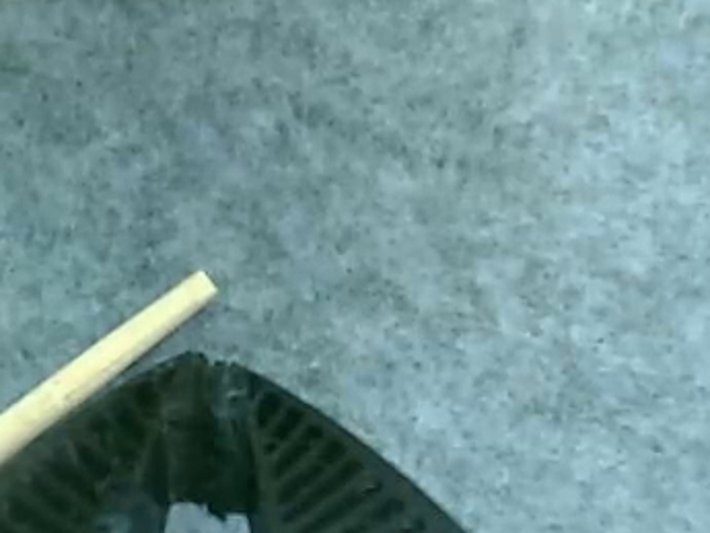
In this image, is the spot at pixel (661, 40) over 34cm away from the camera?
A. Yes B. No
B. No
Estimate how far from the lens the spot at pixel (200, 147) is.
A. 24.8cm B. 8.2cm C. 14.3cm D. 4.7cm
C. 14.3cm
camera to the spot at pixel (511, 147) distance pls
A. 10.0cm B. 14.9cm
B. 14.9cm
From this vantage point, how far off is the spot at pixel (58, 163)?
A. 14.0cm B. 9.1cm
A. 14.0cm
How far into the scene is the spot at pixel (678, 239), counting from the camera?
A. 26.8cm B. 15.1cm C. 8.5cm D. 47.8cm
B. 15.1cm
How far is the spot at pixel (427, 276) from me, looking through this camera?
A. 3.4cm B. 1.7cm C. 7.1cm D. 14.5cm
D. 14.5cm
